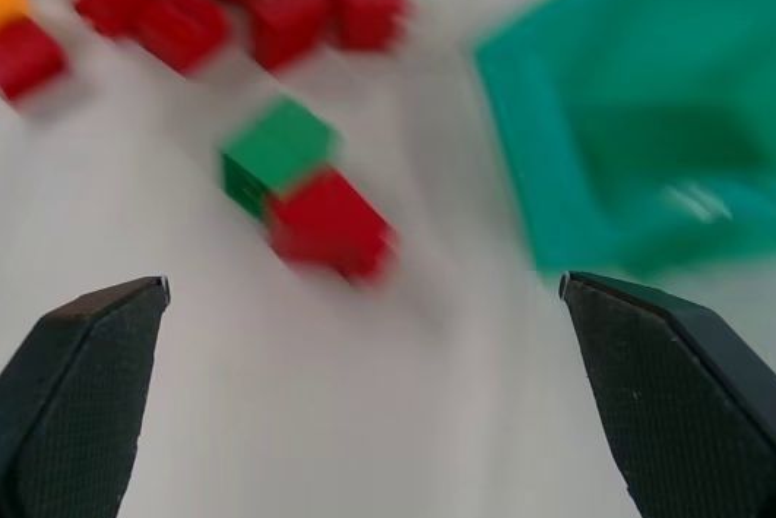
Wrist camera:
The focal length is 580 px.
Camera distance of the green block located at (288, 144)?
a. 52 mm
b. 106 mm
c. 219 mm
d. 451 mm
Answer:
c
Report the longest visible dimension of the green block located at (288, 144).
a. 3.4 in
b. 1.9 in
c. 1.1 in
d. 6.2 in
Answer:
b
